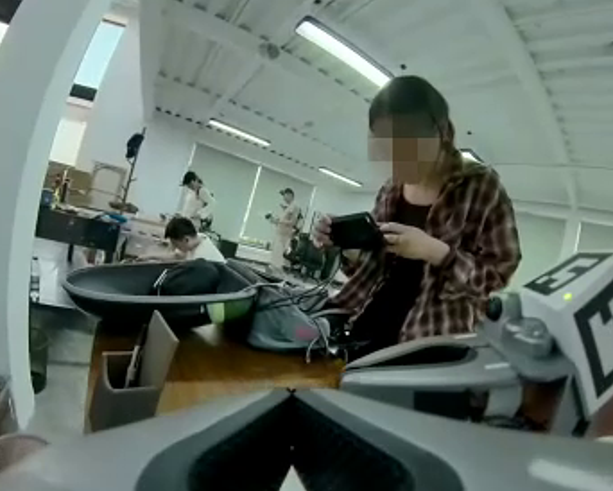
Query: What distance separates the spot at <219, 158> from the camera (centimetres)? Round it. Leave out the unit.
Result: 497
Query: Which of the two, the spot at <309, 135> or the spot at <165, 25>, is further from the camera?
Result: spot at <309, 135>
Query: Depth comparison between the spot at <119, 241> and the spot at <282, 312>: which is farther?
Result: spot at <119, 241>
